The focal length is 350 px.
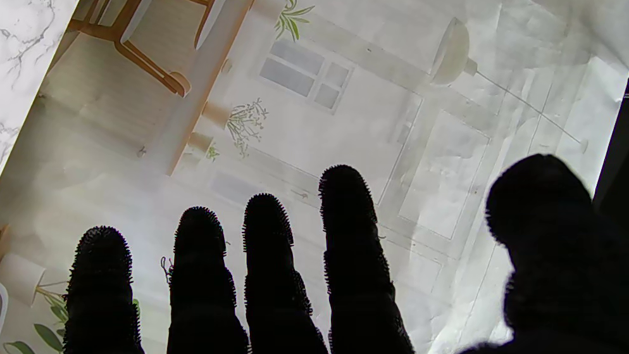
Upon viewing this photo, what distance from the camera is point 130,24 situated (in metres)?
0.585

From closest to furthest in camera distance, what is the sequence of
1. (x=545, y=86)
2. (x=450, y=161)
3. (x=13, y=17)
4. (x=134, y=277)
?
(x=13, y=17)
(x=134, y=277)
(x=450, y=161)
(x=545, y=86)

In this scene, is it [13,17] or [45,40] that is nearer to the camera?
[13,17]

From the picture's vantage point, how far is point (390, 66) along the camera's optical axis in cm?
64.6

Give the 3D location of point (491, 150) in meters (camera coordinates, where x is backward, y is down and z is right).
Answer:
(-0.705, -0.053, 0.345)

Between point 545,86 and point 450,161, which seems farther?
point 545,86

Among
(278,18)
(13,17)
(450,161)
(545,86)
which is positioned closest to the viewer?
(13,17)

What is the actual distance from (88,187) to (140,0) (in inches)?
13.52

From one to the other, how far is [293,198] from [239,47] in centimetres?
28.7

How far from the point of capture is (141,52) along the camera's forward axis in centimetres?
58.8

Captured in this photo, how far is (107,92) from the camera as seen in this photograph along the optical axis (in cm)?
57.1

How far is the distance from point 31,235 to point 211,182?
280mm

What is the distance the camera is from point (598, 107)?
79.7 cm

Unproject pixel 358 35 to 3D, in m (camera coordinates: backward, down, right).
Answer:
(-0.632, -0.260, 0.079)

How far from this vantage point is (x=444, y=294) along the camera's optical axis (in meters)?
0.685

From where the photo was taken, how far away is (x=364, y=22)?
63.6cm

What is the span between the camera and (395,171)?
2.137 feet

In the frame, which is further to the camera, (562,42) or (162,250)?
(562,42)

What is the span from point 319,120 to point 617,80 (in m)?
0.712

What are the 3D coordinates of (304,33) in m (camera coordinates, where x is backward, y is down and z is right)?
(-0.613, -0.259, -0.020)

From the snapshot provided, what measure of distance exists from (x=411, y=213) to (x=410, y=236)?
4.3 cm

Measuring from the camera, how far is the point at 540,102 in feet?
2.424

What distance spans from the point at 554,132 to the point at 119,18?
884 mm
